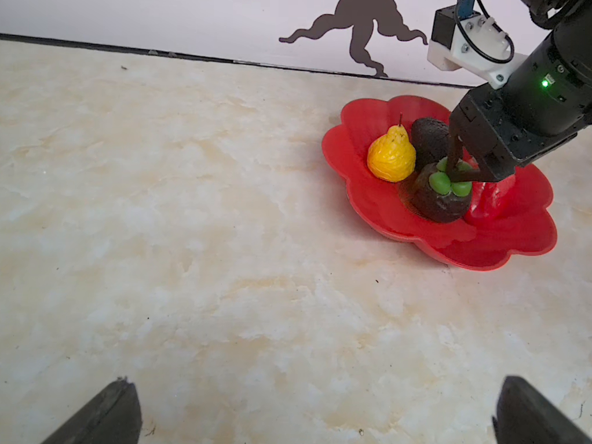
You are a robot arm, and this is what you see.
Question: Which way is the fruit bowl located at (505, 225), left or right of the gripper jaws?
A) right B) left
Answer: A) right

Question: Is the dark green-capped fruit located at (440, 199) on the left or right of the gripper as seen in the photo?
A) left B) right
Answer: B) right

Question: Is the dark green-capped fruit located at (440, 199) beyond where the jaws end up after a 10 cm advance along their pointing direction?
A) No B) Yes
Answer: B) Yes

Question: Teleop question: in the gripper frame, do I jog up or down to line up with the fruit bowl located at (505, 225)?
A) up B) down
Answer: B) down

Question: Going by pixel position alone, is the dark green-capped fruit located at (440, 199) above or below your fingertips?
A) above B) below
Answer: A) above

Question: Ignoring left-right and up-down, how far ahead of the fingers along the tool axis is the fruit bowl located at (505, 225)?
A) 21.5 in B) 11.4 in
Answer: B) 11.4 in

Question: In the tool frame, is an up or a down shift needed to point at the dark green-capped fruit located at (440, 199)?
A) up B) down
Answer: B) down

